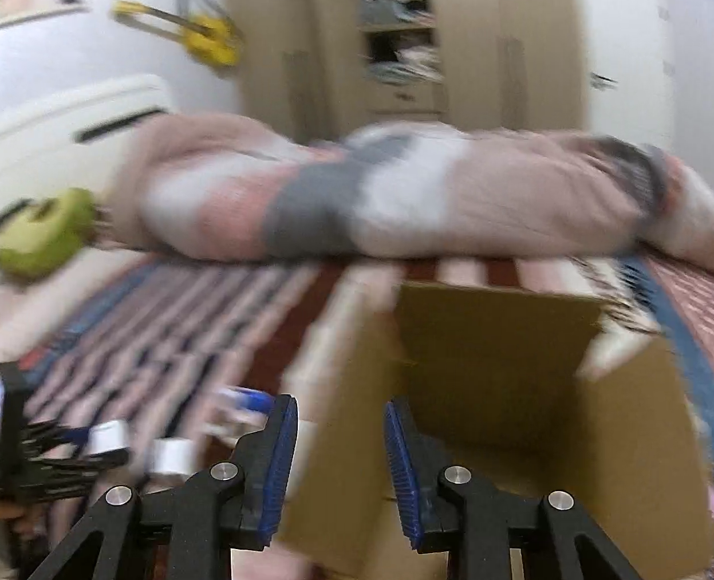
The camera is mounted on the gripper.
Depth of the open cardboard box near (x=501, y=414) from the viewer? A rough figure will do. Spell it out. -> twenty-four centimetres
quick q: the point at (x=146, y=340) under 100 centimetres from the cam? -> yes
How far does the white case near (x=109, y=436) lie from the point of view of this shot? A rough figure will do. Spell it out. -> twenty-seven centimetres
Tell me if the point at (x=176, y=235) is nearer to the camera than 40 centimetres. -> no
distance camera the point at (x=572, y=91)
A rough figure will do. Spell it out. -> one hundred fifty-one centimetres
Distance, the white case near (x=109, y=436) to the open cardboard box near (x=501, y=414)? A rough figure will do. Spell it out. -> thirty-seven centimetres
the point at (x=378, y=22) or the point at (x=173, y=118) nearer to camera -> the point at (x=173, y=118)
